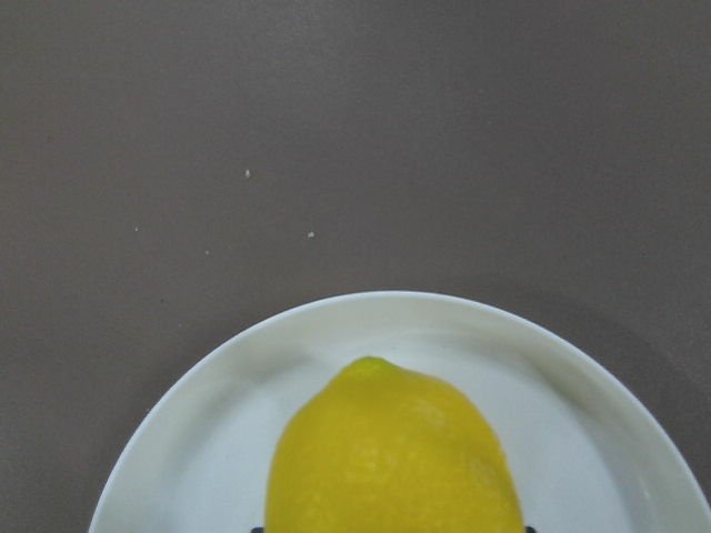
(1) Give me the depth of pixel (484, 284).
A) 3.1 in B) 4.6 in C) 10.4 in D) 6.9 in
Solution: D) 6.9 in
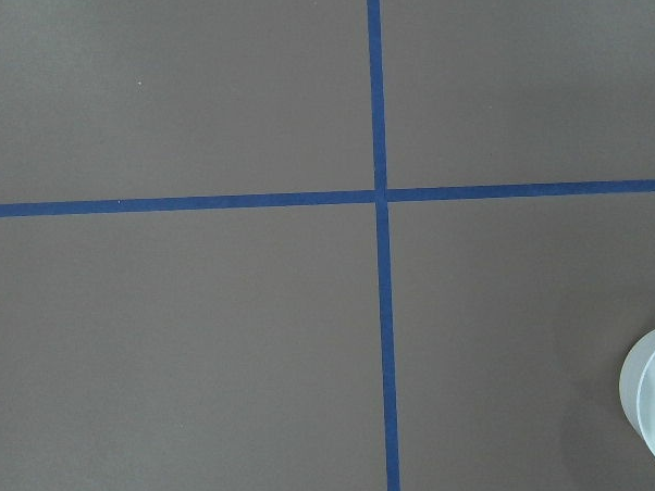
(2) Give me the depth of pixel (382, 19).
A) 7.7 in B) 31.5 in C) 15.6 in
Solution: C) 15.6 in
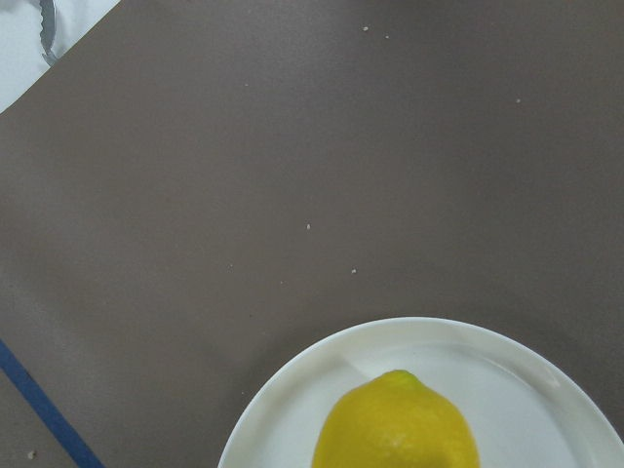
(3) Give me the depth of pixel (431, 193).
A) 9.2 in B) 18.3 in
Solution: A) 9.2 in
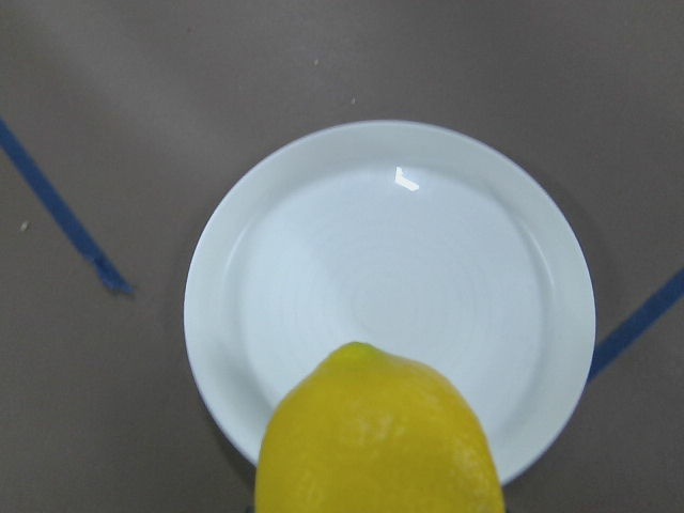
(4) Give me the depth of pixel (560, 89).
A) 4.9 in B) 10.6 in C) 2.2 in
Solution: B) 10.6 in
